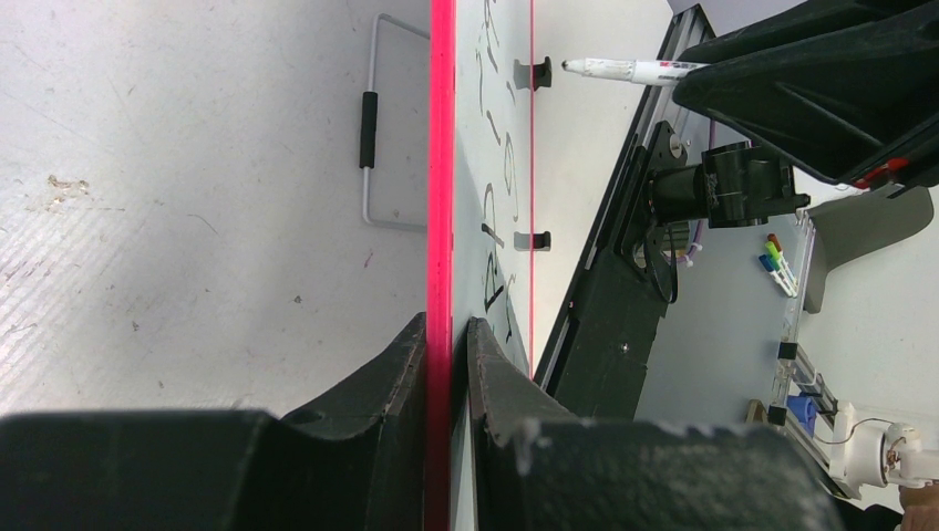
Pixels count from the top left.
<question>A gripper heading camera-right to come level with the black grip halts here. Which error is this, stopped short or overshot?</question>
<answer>overshot</answer>
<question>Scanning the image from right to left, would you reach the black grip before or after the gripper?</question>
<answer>after</answer>
